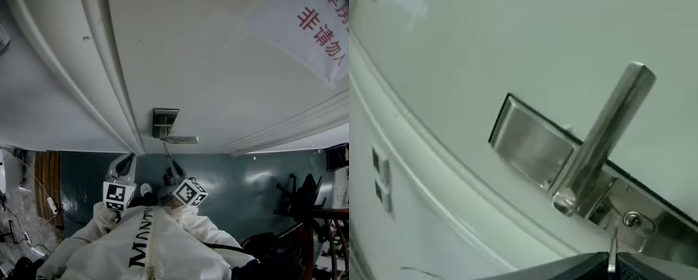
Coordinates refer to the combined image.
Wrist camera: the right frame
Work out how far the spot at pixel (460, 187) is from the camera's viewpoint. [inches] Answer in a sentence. The z-distance from the camera to the spot at pixel (460, 187) is 12.3 inches.
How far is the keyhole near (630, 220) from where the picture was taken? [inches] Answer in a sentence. Seen from the camera, the keyhole near (630, 220) lies at a depth of 6.4 inches.
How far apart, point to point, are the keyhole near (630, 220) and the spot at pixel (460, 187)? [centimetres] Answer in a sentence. The segment joining the keyhole near (630, 220) and the spot at pixel (460, 187) has a length of 24.9 centimetres.
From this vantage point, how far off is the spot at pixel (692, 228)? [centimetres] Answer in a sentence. The distance from the camera to the spot at pixel (692, 228) is 12.6 centimetres.
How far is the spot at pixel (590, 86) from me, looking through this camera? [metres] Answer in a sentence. The spot at pixel (590, 86) lies at roughly 0.179 metres from the camera.
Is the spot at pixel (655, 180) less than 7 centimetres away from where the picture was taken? no
